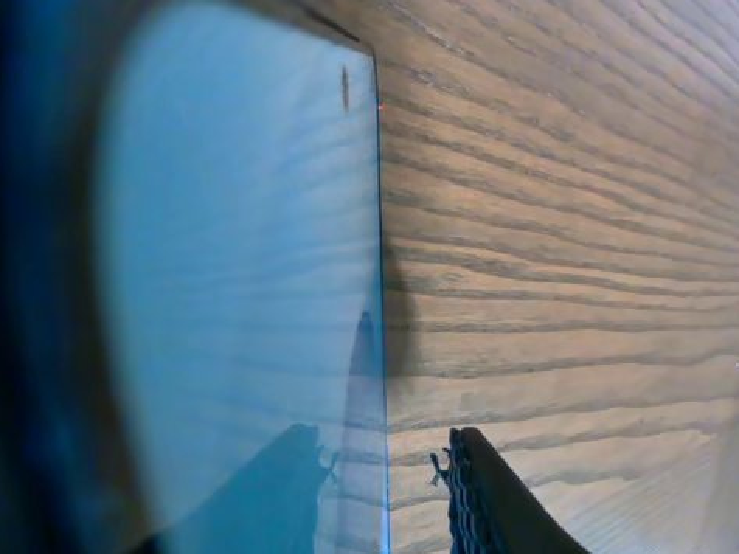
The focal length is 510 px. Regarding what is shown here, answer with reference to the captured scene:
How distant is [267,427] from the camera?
89 millimetres

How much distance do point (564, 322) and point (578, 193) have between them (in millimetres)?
37

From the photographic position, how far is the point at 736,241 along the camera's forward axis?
0.218 meters

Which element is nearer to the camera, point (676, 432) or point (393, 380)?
point (393, 380)

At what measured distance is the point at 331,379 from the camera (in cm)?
9.5

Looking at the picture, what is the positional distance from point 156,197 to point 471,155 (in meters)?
0.063

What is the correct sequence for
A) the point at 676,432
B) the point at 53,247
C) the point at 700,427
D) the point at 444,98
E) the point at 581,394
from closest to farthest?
the point at 53,247
the point at 444,98
the point at 581,394
the point at 676,432
the point at 700,427

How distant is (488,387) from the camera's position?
5.05 inches

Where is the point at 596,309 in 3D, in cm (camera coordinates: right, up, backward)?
(7.1, -1.0, -15.4)

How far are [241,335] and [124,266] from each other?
0.069 ft

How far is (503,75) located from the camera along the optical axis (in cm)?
10.4

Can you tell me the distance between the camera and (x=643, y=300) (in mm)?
172

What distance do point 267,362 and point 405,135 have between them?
0.047 m

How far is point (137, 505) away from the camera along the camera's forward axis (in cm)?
7.7

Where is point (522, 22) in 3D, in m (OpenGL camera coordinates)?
(0.032, 0.053, -0.103)

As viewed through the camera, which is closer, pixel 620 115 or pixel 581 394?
pixel 620 115

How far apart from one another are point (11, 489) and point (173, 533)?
0.025 m

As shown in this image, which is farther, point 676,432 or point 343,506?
point 676,432

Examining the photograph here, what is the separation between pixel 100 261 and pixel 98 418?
0.022 m

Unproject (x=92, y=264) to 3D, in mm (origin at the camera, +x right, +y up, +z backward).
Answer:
(-35, 2, -65)

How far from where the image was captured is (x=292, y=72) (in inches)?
2.97

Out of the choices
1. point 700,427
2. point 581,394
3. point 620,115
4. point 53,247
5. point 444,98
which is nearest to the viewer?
point 53,247

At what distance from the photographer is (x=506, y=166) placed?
111 millimetres
